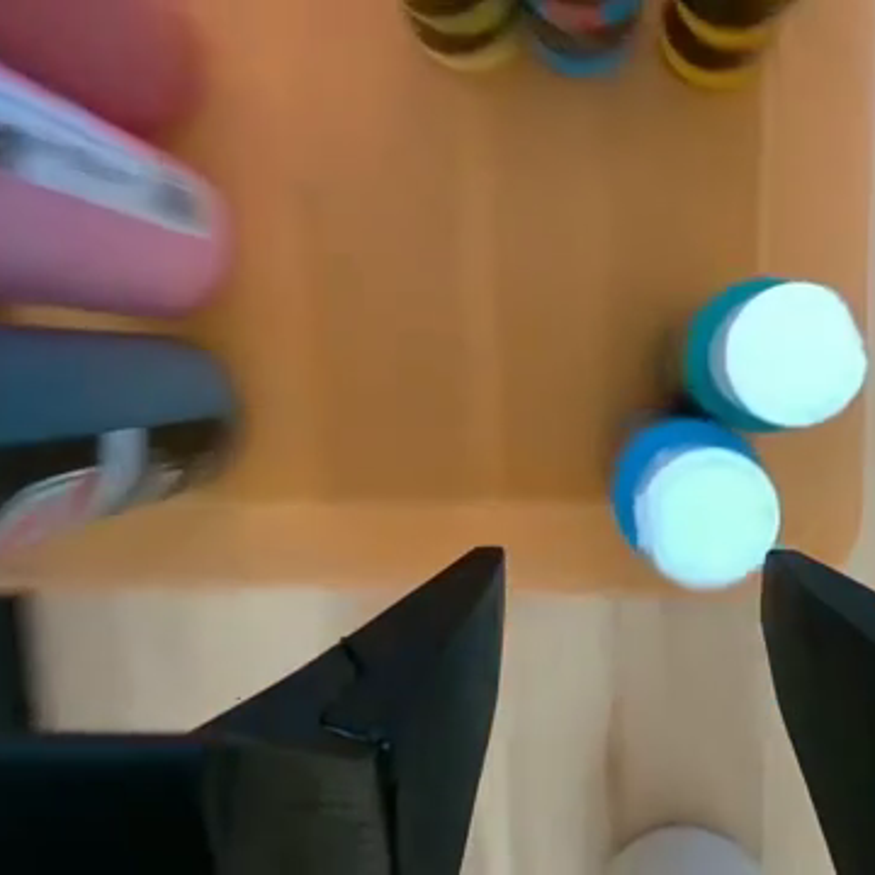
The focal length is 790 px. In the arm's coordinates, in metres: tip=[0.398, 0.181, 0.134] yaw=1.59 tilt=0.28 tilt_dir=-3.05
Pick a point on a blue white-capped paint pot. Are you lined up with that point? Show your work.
Blue white-capped paint pot: at (693, 497)
Spot straight below the gripper: (613, 517)
Error right in the image: about 0.014 m
Error up in the image: about 0.007 m
Image right, in the arm's axes = (cos(yaw), sin(yaw)) = (cos(1.59), sin(1.59)) = (-0.019, 1.000)
Image up, in the arm's axes = (-sin(yaw), cos(yaw)) = (-1.000, -0.019)
Move = error right * image right + error up * image up = 0.014 * (-0.019, 1.000) + 0.007 * (-1.000, -0.019) = (-0.007, 0.014) m
Target = tip + move = (0.398, 0.181) + (-0.007, 0.014) = (0.391, 0.195) m
Length of the move = sqrt((-0.007)^2 + 0.014^2) = 0.016 m
Lined up (within 0.02 m)? 0.016 < 0.02, so yes
